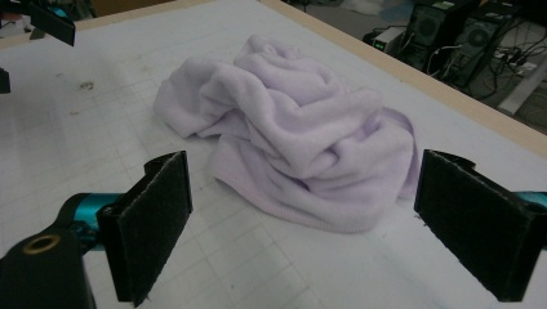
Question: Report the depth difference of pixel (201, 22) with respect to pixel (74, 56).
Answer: 0.081 m more distance.

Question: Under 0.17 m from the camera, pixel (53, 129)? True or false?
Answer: False

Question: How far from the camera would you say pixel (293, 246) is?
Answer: Somewhere near 0.209 m.

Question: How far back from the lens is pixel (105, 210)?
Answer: 0.063 m or so.

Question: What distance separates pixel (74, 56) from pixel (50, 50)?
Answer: Straight line: 0.044 m.

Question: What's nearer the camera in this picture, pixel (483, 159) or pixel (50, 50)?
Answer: Pixel (483, 159).

